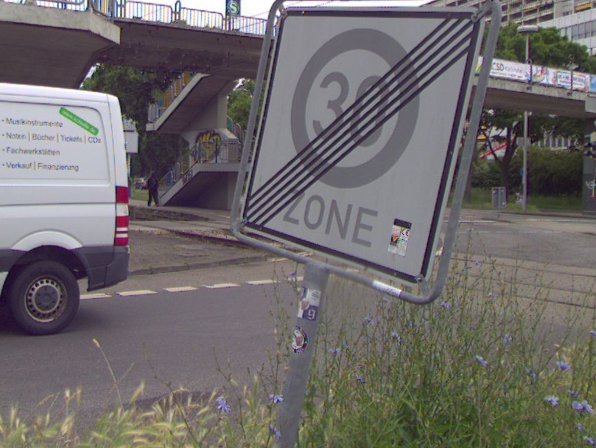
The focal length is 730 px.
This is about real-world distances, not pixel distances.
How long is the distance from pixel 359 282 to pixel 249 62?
57.5 ft

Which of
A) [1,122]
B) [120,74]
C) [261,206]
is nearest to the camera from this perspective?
[261,206]

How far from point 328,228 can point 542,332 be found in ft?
19.0

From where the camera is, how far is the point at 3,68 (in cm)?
1491

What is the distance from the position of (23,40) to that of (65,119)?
8.49 metres

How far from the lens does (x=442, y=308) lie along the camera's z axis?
8.75 metres

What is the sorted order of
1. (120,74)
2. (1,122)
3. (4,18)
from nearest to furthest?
(1,122)
(4,18)
(120,74)

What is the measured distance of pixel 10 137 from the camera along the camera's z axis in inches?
254

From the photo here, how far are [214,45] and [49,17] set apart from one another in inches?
493

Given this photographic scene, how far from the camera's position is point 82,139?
22.7 feet

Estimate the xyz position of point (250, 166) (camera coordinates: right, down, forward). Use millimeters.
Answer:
(-170, -192, 2543)

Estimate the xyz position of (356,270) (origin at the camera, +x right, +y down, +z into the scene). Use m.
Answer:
(0.89, 0.71, 12.29)

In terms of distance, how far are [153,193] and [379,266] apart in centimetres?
2242

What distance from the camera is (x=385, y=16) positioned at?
239 cm

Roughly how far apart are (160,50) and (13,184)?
62.2ft

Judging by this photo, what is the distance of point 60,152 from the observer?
6.78m

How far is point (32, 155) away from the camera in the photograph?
661 centimetres

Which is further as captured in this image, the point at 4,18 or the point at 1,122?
the point at 4,18

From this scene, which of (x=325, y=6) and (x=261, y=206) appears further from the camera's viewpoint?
(x=261, y=206)

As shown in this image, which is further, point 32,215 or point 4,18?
point 4,18

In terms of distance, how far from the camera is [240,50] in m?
25.9

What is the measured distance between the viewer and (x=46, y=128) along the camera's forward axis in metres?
6.70

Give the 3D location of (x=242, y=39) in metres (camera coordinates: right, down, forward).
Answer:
(-1.94, -6.11, 24.83)
